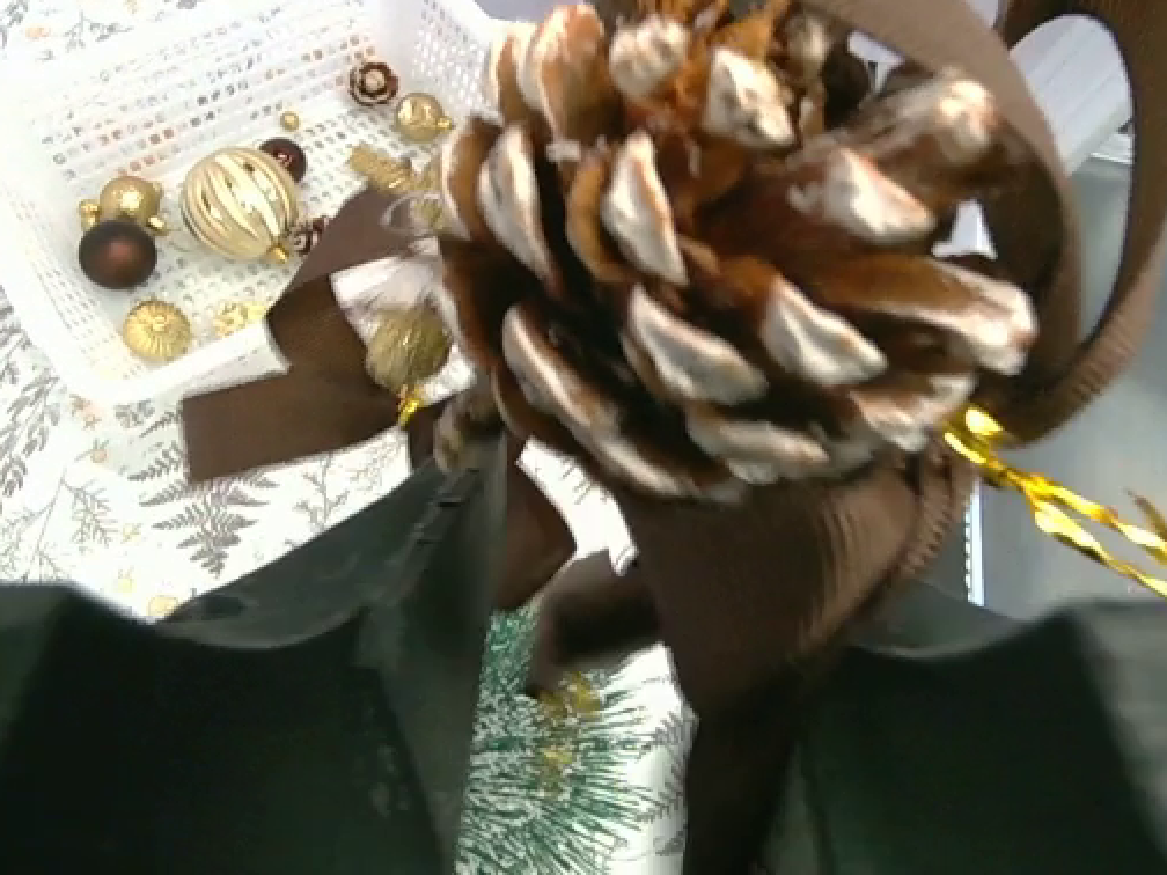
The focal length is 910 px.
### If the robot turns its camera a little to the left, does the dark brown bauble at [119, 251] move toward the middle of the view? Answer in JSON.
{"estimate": "yes"}

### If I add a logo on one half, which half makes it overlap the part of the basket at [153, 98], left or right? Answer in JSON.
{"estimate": "left"}

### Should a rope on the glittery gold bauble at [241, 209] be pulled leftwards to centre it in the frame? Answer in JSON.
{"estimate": "no"}

